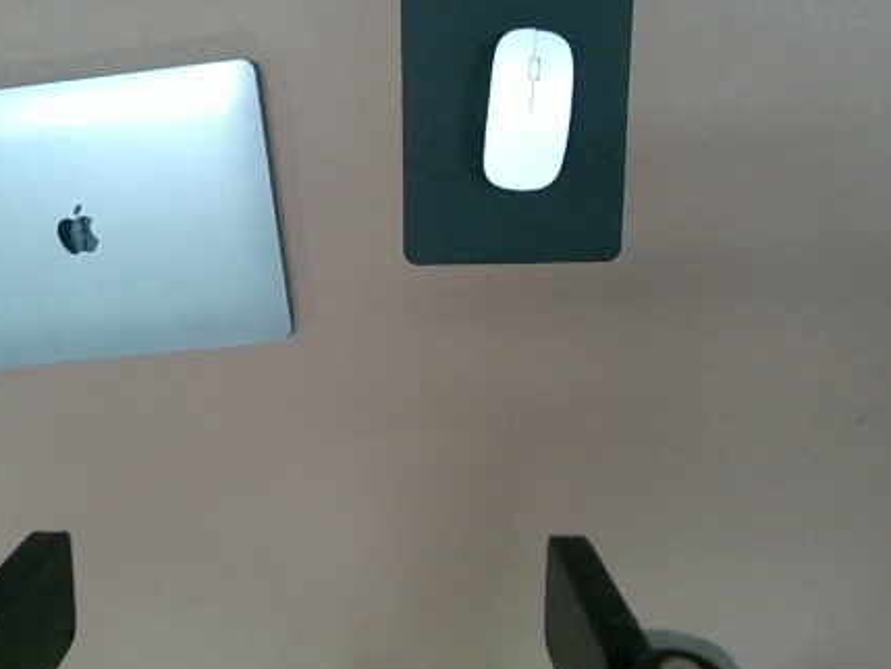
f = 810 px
Prompt: Please give the three-axis offset from the jaws to the mouse at (530, 98). Answer in millimeters. Answer in a sentence.
Response: To touch the mouse at (530, 98), the robot must shift its gripper 127 millimetres to the right, 147 millimetres up and 405 millimetres forward.

